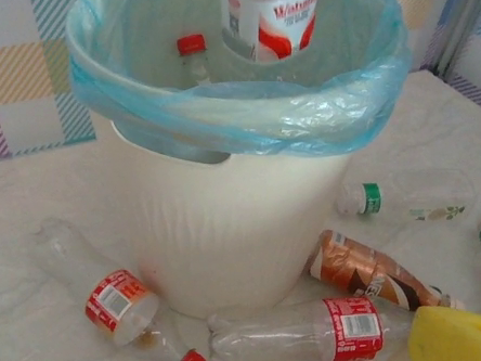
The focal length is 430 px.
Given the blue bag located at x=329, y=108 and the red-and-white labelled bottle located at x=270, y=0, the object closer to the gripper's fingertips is the blue bag.
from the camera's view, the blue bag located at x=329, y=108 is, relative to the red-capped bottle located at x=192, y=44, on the right.
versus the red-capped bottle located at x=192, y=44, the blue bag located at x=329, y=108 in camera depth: closer
